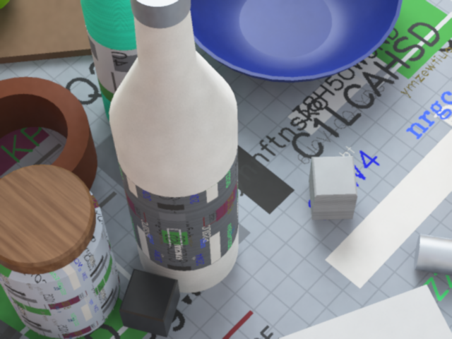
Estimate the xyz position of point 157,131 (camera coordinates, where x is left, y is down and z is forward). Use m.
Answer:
(0.038, -0.021, 0.533)

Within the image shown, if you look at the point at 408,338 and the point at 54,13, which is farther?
the point at 54,13

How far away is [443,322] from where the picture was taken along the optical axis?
0.661m

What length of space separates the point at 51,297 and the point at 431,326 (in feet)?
0.849

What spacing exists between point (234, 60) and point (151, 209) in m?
0.231

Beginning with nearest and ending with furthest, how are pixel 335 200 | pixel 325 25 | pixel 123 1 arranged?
pixel 123 1, pixel 335 200, pixel 325 25

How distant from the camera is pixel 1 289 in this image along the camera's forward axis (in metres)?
0.712

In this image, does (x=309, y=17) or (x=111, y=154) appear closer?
(x=111, y=154)

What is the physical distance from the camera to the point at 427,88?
0.797 meters

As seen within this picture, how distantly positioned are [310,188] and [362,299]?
0.314 ft

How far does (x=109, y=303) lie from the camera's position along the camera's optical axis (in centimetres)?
68.2

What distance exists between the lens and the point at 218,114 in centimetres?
54.4

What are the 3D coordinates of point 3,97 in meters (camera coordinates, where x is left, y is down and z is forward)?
(0.172, -0.056, 0.741)

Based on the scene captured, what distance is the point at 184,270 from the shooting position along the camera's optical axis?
26.48 inches

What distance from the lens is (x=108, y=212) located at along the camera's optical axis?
2.437 feet

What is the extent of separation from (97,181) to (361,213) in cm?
20.9

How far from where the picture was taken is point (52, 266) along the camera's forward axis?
23.13 inches
